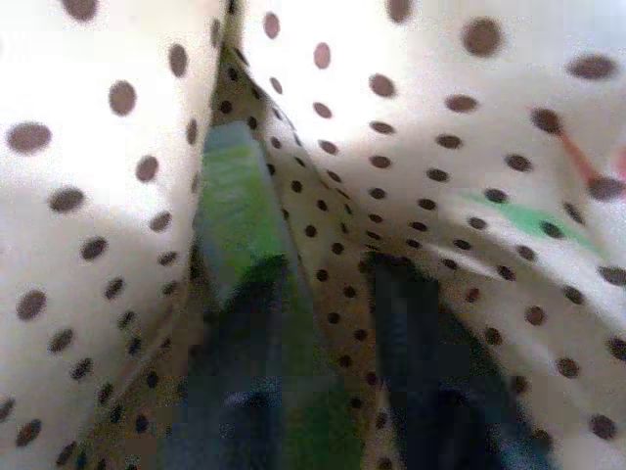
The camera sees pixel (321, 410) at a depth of 0.096 m.
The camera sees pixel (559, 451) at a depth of 0.071 m.
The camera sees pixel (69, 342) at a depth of 0.069 m.
